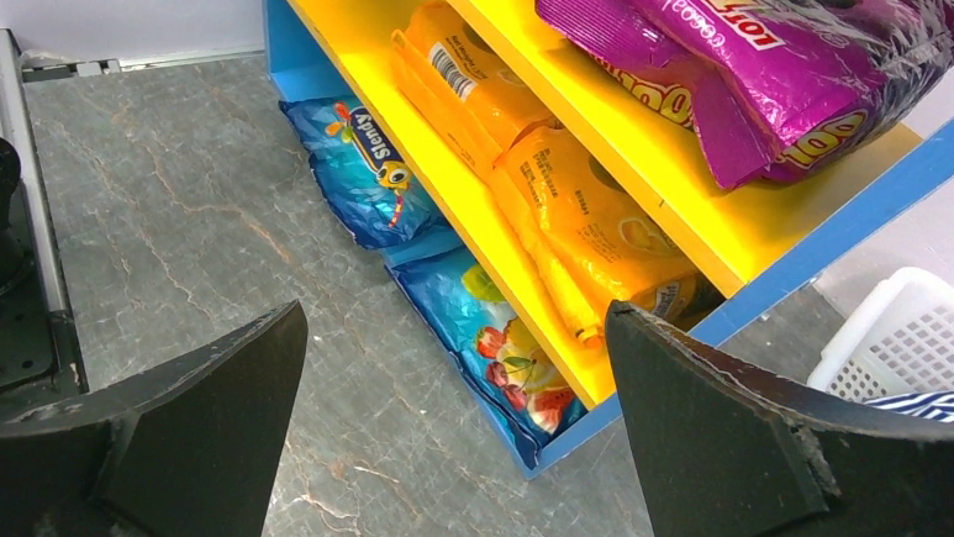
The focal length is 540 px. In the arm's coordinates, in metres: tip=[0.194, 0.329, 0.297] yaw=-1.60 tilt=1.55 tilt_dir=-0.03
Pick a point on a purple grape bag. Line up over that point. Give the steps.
Purple grape bag: at (810, 41)
Spot straight below the gripper: (360, 523)
Gap right in the image ≈ 0.117 m
Gap up in the image ≈ 0.098 m
Image right, in the arm's axes = (cos(yaw), sin(yaw)) = (cos(-1.60), sin(-1.60)) = (-0.029, -1.000)
Image up, in the arm's axes = (-sin(yaw), cos(yaw)) = (1.000, -0.029)
Move = gap right × image right + gap up × image up = 0.117 × (-0.029, -1.000) + 0.098 × (1.000, -0.029) = (0.095, -0.120) m
New position = tip + move = (0.194, 0.329) + (0.095, -0.120) = (0.289, 0.209) m
Distance to move = √(0.095² + (-0.120)²) = 0.153 m
Lined up already (within 0.02 m)? 0.153 ≥ 0.02, so no
